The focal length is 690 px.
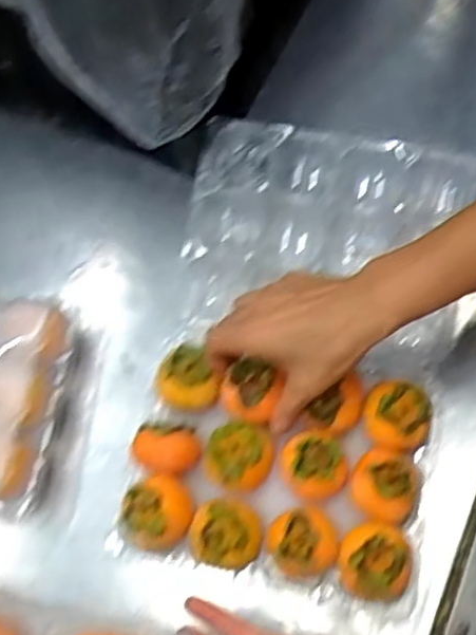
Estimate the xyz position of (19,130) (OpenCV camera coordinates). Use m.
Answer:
(-0.196, -0.168, 0.659)

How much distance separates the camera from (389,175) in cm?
54.3

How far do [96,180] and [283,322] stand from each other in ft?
0.888

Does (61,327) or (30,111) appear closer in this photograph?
(61,327)

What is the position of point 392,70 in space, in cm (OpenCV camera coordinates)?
(14.5, -22.7, 64.1)

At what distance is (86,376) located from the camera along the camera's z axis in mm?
578

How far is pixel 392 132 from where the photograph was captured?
605 millimetres

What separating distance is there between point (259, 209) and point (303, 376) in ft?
0.553

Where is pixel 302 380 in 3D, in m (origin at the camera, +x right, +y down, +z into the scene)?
(0.044, 0.043, 0.455)

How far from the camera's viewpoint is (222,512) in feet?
1.535

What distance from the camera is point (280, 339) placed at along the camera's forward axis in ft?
1.464

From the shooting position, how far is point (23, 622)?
0.374 metres

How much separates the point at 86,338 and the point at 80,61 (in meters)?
0.214

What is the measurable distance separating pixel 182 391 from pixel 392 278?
177 mm

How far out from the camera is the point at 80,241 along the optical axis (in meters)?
0.612

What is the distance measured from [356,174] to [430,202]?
2.47 inches

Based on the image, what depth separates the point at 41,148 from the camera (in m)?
0.651

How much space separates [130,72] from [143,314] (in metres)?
0.195

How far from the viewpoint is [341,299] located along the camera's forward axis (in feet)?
1.438
